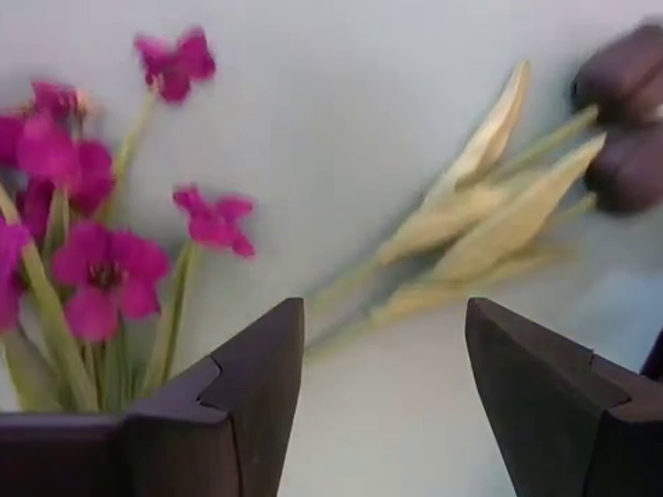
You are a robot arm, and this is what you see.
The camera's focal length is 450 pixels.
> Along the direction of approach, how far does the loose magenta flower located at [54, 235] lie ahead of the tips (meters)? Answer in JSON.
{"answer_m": 0.046}
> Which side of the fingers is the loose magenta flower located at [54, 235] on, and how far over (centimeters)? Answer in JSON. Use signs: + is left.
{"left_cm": 11.2}
